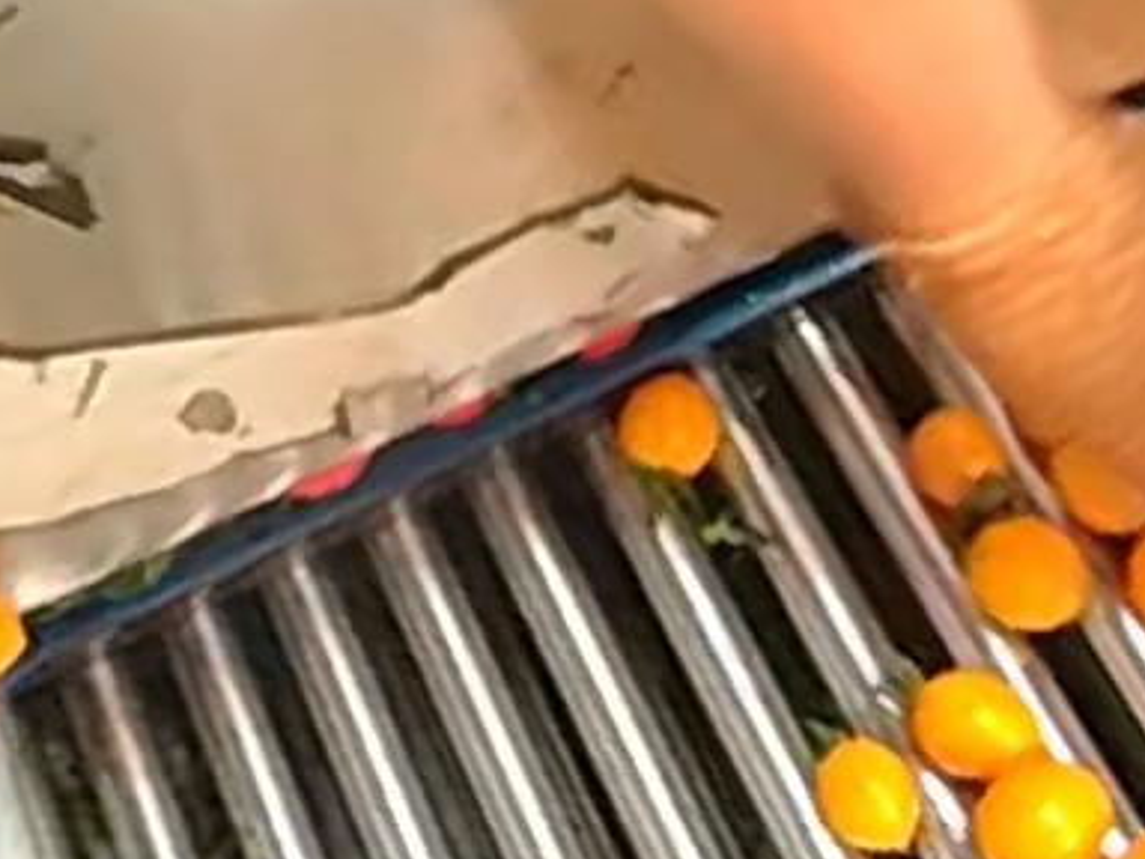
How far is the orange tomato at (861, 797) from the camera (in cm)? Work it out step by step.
Edge pixels: (868, 736), (868, 858)
True size ≈ 3.1 cm
Size in pixels = 858 - 736 = 122 px
Focal length ≈ 2210 px
Depth = focal length × true size / size in pixels = 2210 × 3.1 / 122 = 56.2 cm
